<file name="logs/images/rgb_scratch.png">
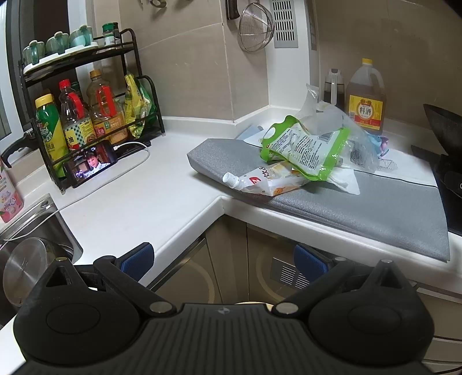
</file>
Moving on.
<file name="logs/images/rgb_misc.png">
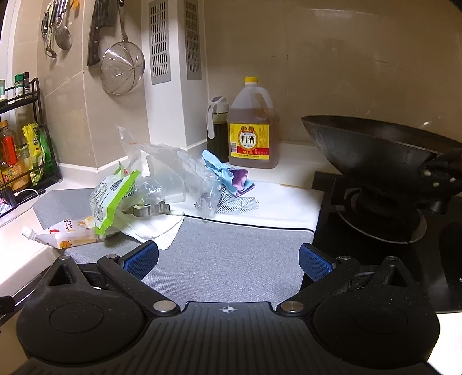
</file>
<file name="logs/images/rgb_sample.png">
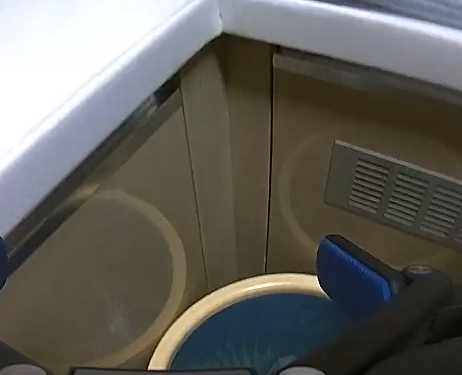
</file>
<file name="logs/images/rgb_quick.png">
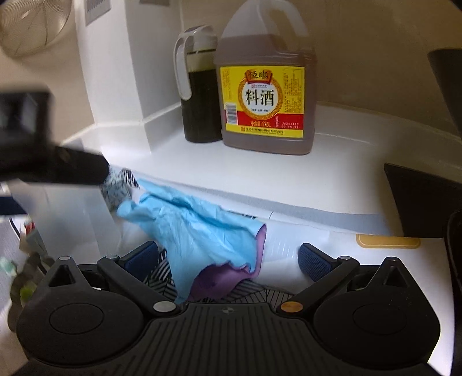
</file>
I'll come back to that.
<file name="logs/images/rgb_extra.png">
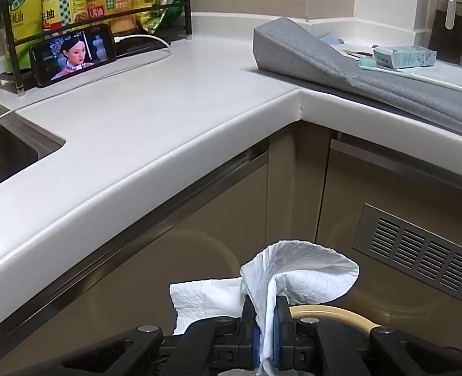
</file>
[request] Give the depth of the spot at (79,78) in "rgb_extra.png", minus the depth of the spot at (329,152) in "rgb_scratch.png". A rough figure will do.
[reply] 0.21 m.
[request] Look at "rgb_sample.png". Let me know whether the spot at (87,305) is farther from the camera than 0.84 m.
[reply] No.
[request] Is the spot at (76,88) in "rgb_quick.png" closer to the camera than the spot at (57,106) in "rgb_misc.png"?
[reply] Yes.
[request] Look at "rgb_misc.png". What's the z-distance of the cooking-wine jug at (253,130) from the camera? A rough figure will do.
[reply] Approximately 0.54 m.
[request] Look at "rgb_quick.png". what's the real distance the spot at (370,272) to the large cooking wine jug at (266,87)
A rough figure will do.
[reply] Approximately 0.24 m.
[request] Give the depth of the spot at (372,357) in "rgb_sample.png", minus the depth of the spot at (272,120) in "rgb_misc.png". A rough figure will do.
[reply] -0.47 m.
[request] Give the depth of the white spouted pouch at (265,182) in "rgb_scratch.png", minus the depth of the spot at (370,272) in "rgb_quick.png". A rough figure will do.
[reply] 0.22 m.
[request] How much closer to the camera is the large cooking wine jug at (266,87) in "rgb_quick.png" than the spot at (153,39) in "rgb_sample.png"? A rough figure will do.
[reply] 0.05 m.
